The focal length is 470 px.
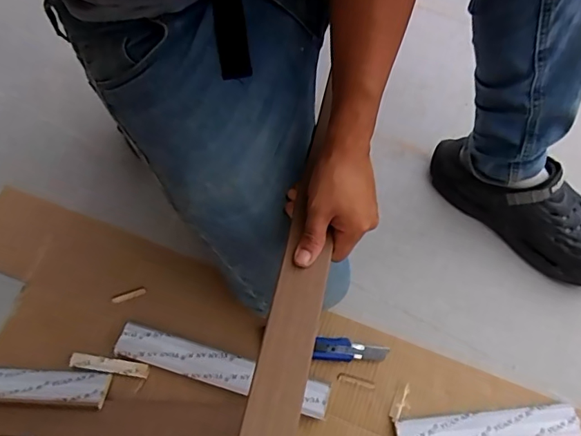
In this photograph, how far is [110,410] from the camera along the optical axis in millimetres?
604

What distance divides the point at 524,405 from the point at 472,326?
0.380 ft

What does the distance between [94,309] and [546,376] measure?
0.63 metres

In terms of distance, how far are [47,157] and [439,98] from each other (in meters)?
0.68

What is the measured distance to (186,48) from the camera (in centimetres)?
48.9

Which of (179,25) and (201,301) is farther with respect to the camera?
(201,301)

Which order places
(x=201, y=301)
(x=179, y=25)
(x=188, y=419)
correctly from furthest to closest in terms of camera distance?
(x=201, y=301) → (x=188, y=419) → (x=179, y=25)

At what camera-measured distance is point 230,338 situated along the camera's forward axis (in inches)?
26.25

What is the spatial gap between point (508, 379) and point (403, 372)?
147 millimetres

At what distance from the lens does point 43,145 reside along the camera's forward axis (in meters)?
0.77

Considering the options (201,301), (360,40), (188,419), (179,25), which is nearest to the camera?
(360,40)

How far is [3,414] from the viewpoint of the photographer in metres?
0.57

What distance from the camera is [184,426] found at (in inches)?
23.77

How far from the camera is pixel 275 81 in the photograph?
1.664 feet

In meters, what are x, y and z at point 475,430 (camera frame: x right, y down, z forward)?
(0.235, 0.270, 0.601)

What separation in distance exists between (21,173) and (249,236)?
1.516ft

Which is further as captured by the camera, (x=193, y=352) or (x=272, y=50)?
(x=193, y=352)

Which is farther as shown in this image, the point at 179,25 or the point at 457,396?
the point at 457,396

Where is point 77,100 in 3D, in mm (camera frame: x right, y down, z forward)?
(-369, -204, 805)

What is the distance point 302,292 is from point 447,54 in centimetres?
61.5

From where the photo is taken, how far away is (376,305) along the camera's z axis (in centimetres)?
67.7

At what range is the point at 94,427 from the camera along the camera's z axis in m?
0.59

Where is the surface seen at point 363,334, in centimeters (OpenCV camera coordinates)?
(10.1, 16.2, 65.8)
